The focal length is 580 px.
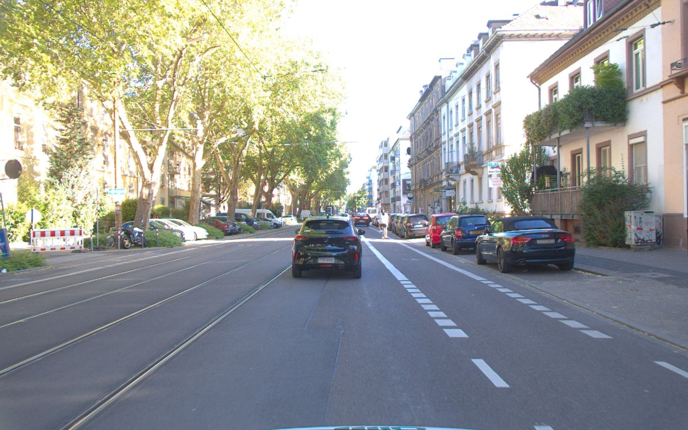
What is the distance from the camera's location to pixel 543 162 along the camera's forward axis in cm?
2936

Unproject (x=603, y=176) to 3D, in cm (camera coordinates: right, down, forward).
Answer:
(1033, -135, 2357)

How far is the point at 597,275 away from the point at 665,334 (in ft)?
20.7

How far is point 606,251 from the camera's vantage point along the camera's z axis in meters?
18.4

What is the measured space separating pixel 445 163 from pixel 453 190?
19.9 ft

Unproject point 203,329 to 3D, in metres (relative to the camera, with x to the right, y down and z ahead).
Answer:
(-1.97, 1.52, 7.80)

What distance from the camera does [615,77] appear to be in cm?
2132

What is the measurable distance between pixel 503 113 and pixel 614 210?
18.9m

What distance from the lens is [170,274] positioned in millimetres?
15787

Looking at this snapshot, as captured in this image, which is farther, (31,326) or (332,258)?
(332,258)

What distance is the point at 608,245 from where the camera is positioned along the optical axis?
1983cm

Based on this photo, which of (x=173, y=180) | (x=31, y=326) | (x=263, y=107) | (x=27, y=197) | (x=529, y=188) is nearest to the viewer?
(x=31, y=326)

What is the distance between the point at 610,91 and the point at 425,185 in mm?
51675

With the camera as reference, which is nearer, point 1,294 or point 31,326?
point 31,326

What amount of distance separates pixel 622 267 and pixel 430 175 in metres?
56.9

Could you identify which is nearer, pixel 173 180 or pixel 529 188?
pixel 529 188

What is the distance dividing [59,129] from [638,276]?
43.3 meters

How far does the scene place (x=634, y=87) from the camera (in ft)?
68.7

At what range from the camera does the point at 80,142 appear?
39.6 metres

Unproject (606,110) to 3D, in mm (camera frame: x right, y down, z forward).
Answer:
(9383, -3524, 21105)

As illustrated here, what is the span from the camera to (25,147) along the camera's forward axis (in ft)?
130

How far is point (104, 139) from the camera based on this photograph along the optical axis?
52318 mm

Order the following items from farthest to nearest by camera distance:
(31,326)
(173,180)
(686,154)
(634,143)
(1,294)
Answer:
(173,180) → (634,143) → (686,154) → (1,294) → (31,326)
